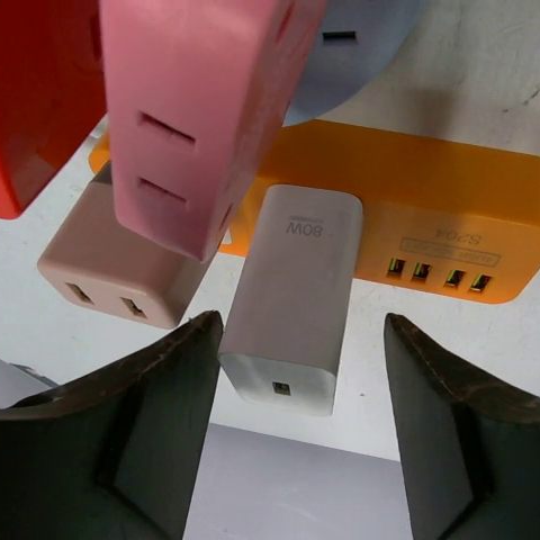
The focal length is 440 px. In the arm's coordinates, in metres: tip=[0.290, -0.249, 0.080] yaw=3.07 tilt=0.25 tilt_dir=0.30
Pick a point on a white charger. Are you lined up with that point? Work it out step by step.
White charger: pixel (279, 351)
Going straight down, the gripper lands at: (301, 323)
Gap right in the image ≈ 0.002 m
Gap up in the image ≈ 0.028 m, after correcting for the viewing angle (in raw pixels, the point is below the landing spot)
Image right, in the arm's axes = (cos(yaw), sin(yaw)) = (cos(3.07), sin(3.07)) = (-0.997, 0.072)
Image up, in the arm's axes = (-sin(yaw), cos(yaw)) = (-0.072, -0.997)
Move = gap right · image right + gap up · image up = 0.002 · (-0.997, 0.072) + 0.028 · (-0.072, -0.997) = (-0.004, -0.028) m
Goal = tip + move = (0.290, -0.249) + (-0.004, -0.028) = (0.286, -0.277) m
Length of the move = √((-0.004)² + (-0.028)²) = 0.028 m
Lined up (within 0.02 m)? 0.028 ≥ 0.02, so no
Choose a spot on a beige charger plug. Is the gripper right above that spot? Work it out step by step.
Beige charger plug: pixel (109, 270)
Going straight down, the gripper lands at: (301, 323)
Gap right in the image ≈ -0.050 m
Gap up in the image ≈ 0.035 m
Image right, in the arm's axes = (cos(yaw), sin(yaw)) = (cos(3.07), sin(3.07)) = (-0.997, 0.072)
Image up, in the arm's axes = (-sin(yaw), cos(yaw)) = (-0.072, -0.997)
Move = gap right · image right + gap up · image up = -0.050 · (-0.997, 0.072) + 0.035 · (-0.072, -0.997) = (0.047, -0.038) m
Goal = tip + move = (0.290, -0.249) + (0.047, -0.038) = (0.337, -0.287) m
Length of the move = √(0.047² + (-0.038)²) = 0.060 m
Lined up (within 0.02 m)? 0.060 ≥ 0.02, so no
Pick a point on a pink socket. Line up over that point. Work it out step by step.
Pink socket: pixel (203, 72)
Going straight down, the gripper lands at: (301, 323)
Gap right in the image ≈ 0.001 m
Gap up in the image ≈ 0.107 m
Image right, in the arm's axes = (cos(yaw), sin(yaw)) = (cos(3.07), sin(3.07)) = (-0.997, 0.072)
Image up, in the arm's axes = (-sin(yaw), cos(yaw)) = (-0.072, -0.997)
Move = gap right · image right + gap up · image up = 0.001 · (-0.997, 0.072) + 0.107 · (-0.072, -0.997) = (-0.009, -0.107) m
Goal = tip + move = (0.290, -0.249) + (-0.009, -0.107) = (0.281, -0.356) m
Length of the move = √((-0.009)² + (-0.107)²) = 0.107 m
Already lined up (within 0.02 m)? 0.107 ≥ 0.02, so no
